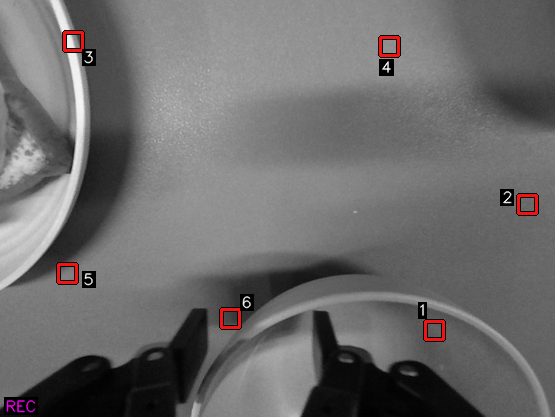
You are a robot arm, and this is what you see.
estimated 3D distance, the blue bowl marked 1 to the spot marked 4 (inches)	5.0
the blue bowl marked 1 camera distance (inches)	6.0
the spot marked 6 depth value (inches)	7.0
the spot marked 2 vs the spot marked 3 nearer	spot marked 3
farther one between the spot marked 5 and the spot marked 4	spot marked 5
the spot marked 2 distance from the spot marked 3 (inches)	8.0
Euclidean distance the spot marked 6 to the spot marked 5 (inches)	3.5
